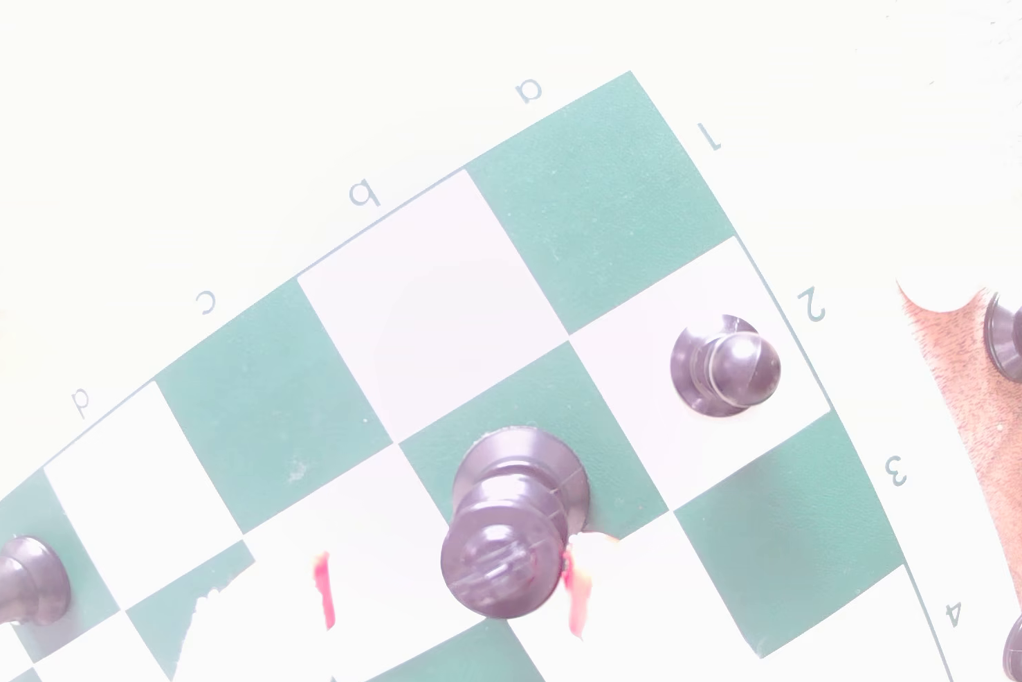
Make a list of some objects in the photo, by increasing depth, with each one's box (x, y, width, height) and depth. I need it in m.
black chess pawn: [441, 427, 149, 191]; 0.124 m
black chess pawn: [670, 315, 111, 102]; 0.129 m
white chess piece: [896, 263, 89, 50]; 0.151 m

